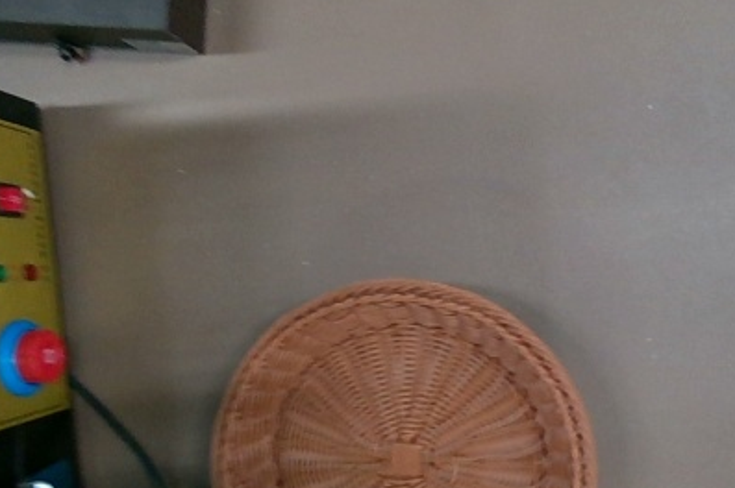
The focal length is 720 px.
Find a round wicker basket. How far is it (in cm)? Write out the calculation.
Position in the image: (402, 448)
Endpoints: (213, 469), (595, 469)
Apparent size = 595 − 213 = 382 px
Physical size ≈ 29.0 cm
Depth = focal length × physical size / apparent size = 720 × 29.0 / 382 = 54.7 cm
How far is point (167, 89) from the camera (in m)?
0.59
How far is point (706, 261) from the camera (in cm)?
56.6
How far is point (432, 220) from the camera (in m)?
0.58
